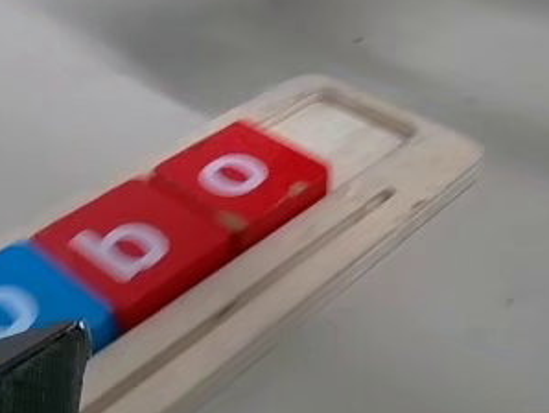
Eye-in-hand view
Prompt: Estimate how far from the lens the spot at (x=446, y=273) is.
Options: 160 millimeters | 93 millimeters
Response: 160 millimeters

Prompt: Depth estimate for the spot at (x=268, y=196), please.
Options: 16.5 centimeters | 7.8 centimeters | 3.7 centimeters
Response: 16.5 centimeters

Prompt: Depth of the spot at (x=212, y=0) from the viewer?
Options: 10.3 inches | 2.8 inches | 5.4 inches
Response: 10.3 inches

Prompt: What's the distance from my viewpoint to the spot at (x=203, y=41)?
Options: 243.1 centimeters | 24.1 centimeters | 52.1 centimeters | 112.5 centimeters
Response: 24.1 centimeters

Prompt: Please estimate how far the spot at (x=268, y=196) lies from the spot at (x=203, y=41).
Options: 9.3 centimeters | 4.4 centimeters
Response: 9.3 centimeters

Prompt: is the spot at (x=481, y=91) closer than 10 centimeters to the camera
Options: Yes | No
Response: No

